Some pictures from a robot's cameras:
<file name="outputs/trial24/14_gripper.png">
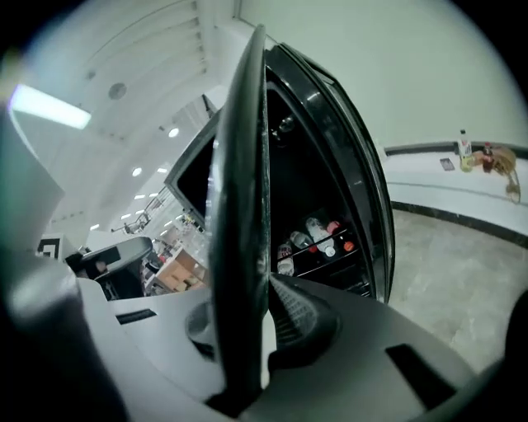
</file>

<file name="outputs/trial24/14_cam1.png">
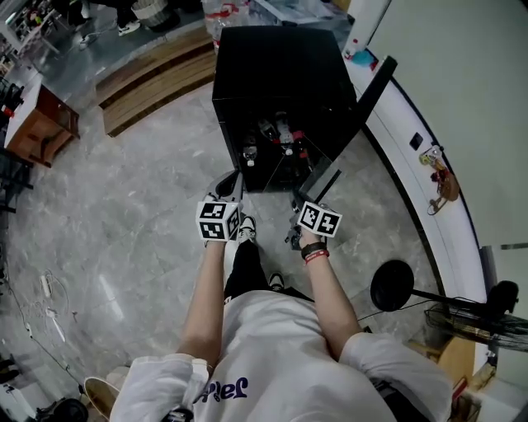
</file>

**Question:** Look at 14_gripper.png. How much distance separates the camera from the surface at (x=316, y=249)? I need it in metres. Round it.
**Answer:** Approximately 0.47m

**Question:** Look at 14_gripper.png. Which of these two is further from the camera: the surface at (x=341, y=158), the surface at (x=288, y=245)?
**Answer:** The surface at (x=288, y=245)

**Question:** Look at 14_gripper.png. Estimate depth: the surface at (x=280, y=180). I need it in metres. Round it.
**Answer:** Approximately 0.57m

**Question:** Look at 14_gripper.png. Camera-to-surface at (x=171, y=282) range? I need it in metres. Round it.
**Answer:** Approximately 1.76m

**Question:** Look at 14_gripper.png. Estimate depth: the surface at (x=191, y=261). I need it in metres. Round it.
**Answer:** Approximately 2.04m

